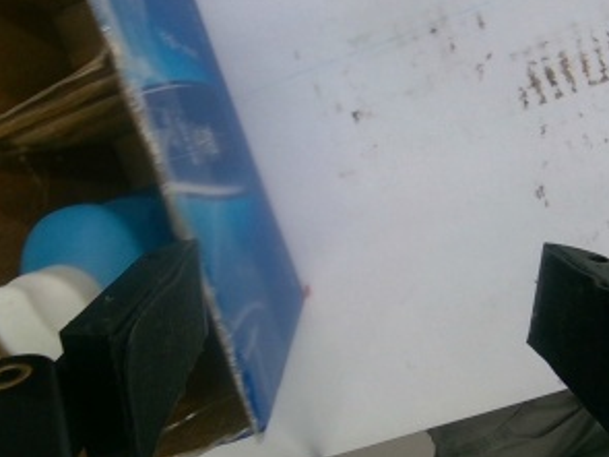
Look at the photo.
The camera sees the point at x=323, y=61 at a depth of 309 mm.
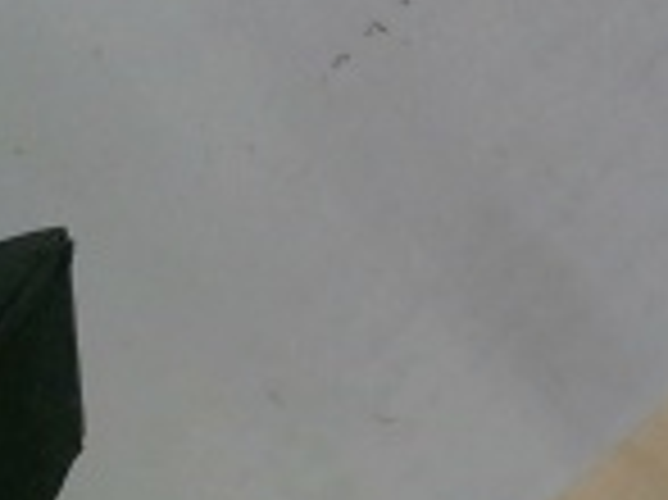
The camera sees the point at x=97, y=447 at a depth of 245 mm.
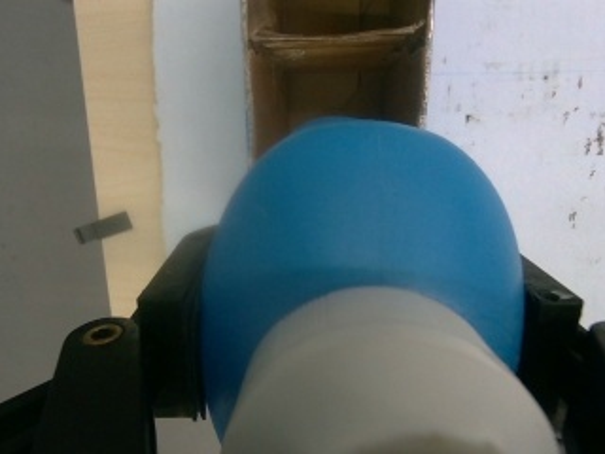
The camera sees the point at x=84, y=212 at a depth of 1023 mm.
